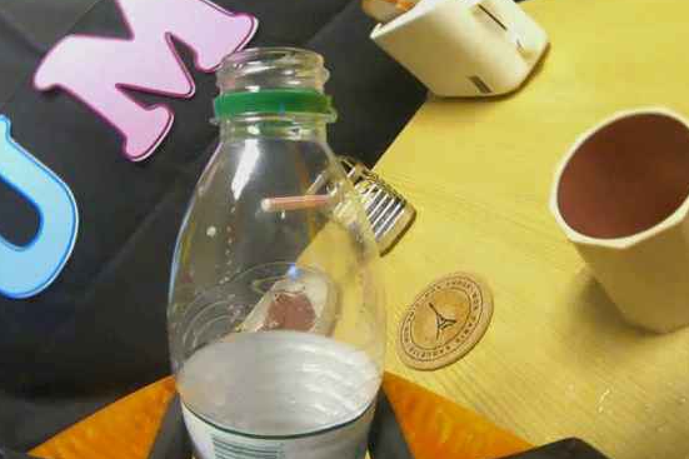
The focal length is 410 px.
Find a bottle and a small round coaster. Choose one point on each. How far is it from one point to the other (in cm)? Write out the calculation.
Bottle: pixel (278, 309), depth ≈ 9.1 cm
Small round coaster: pixel (450, 313), depth ≈ 30.6 cm
Gap across the image ≈ 15.3 cm
Depth gap = 30.6 - 9.1 = 21.5 cm
Total distance = √(gap across the image² + depth gap²) = √(15.3² + 21.5²) = 26.4 cm
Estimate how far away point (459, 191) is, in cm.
43.4
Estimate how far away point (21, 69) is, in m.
0.59
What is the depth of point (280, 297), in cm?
9.2
